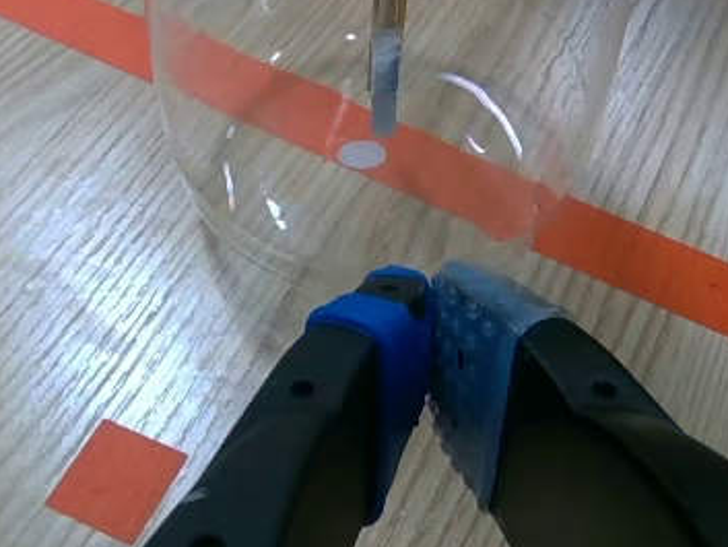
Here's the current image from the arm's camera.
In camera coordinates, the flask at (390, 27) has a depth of 16 cm.
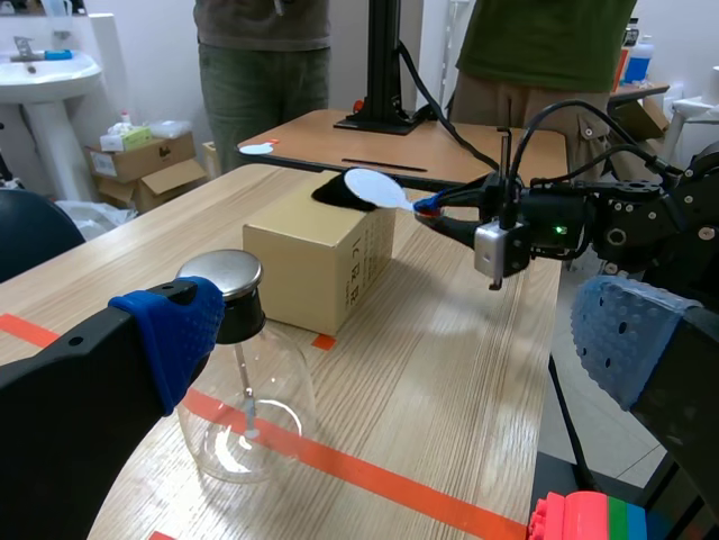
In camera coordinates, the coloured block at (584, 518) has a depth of 25 cm.
